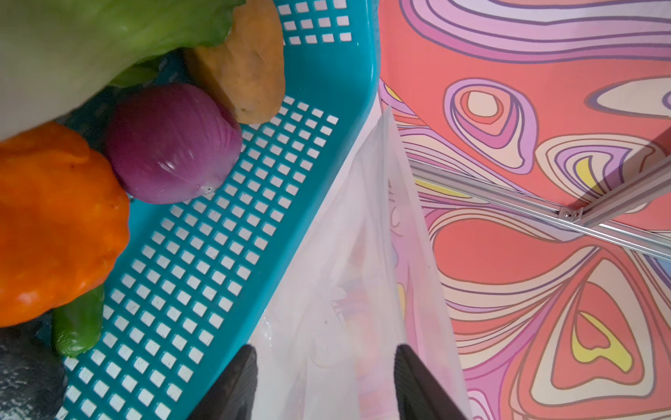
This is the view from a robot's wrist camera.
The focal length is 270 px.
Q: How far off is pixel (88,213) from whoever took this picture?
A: I'd say 11.1 cm.
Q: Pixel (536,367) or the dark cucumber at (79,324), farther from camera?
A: My answer is pixel (536,367).
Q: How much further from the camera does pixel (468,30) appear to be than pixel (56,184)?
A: About 27.8 cm further away.
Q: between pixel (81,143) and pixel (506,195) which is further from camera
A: Pixel (506,195) is the farther one.
